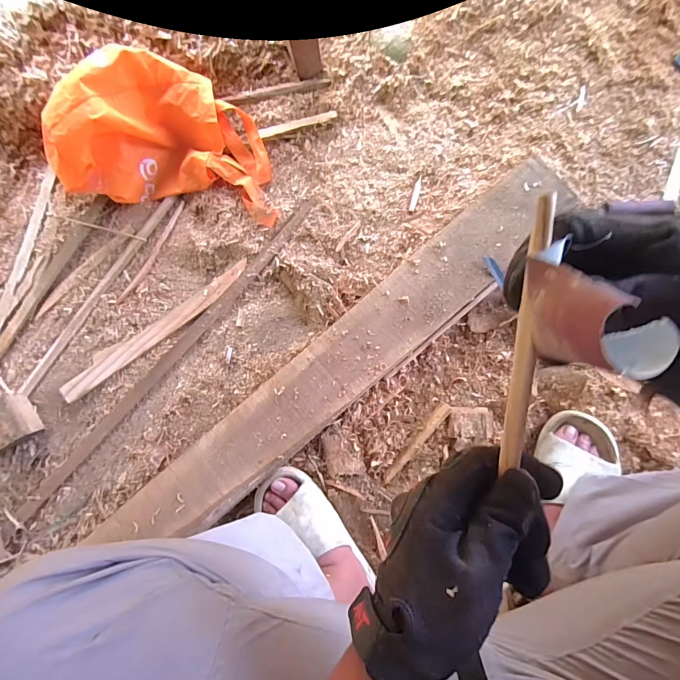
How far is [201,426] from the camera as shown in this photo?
0.69m

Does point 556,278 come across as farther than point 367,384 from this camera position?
No

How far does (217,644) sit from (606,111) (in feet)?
3.15

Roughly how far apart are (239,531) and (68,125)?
69.9cm

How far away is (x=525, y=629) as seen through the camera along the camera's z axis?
1.248 ft

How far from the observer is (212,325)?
2.361 feet

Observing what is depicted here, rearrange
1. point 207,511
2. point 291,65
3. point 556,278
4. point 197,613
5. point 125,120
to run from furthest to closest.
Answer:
point 291,65, point 125,120, point 207,511, point 197,613, point 556,278

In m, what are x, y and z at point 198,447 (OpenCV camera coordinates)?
(-0.236, 0.178, 0.620)

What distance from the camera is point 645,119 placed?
669mm

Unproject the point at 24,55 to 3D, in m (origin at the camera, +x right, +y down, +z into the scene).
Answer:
(-0.581, -0.525, 0.687)

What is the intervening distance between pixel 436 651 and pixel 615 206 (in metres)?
0.70

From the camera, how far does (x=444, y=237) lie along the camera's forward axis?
0.64 m

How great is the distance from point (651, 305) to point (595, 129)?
70.9 centimetres

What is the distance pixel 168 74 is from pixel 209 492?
2.463ft

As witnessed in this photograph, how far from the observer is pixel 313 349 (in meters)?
0.63

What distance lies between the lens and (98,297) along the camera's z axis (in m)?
0.74

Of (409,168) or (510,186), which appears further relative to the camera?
(409,168)

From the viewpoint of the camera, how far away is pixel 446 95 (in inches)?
29.56

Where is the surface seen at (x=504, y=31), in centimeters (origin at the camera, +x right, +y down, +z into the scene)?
(32.1, -60.2, 73.0)

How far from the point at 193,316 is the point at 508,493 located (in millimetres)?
647

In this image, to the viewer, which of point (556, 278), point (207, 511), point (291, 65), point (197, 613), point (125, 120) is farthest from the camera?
point (291, 65)

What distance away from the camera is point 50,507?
68.2cm

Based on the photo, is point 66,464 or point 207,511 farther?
point 66,464
